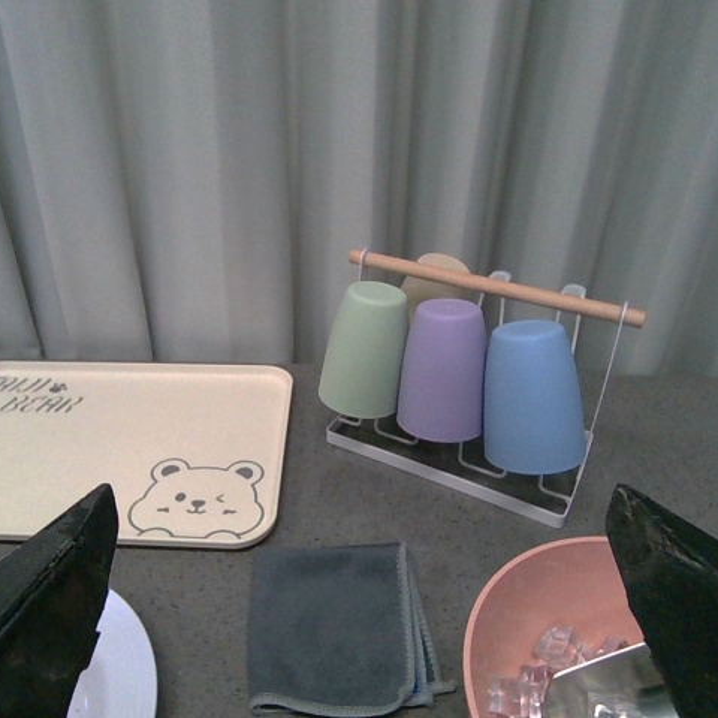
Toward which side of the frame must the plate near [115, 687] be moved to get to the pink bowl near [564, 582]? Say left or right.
Right
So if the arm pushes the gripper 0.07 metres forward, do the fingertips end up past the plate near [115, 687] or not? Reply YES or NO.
NO
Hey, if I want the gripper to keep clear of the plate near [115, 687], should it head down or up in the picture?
Up
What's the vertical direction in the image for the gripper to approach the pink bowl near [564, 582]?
Down
